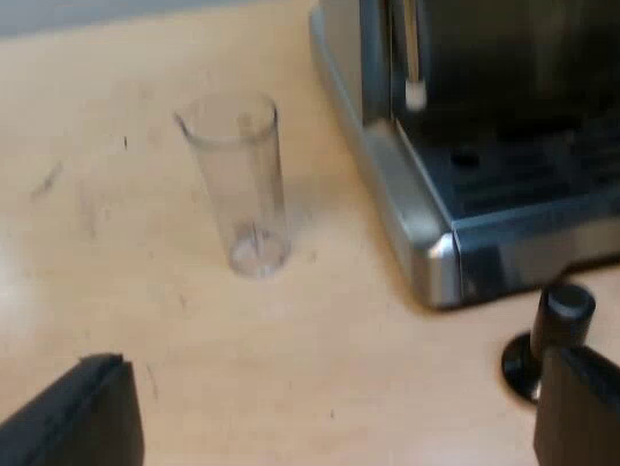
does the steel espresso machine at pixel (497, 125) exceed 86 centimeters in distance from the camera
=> no
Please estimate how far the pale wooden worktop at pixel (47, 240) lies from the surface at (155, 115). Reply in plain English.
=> Somewhere around 15.0 centimeters.
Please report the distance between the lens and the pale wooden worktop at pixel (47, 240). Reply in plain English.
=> Its depth is about 48.7 centimeters.
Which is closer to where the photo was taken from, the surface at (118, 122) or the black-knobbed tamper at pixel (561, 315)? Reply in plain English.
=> The black-knobbed tamper at pixel (561, 315) sits closer.
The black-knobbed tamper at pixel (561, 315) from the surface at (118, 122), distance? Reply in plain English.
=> About 39.6 centimeters, straight-line.
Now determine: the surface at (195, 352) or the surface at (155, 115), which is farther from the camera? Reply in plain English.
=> That's the surface at (155, 115).
